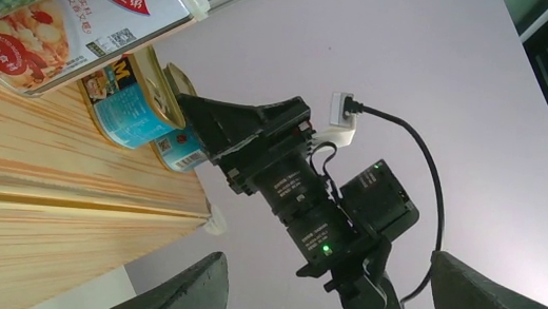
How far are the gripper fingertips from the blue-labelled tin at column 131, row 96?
24.3 centimetres

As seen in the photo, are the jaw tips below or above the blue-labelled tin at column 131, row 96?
below

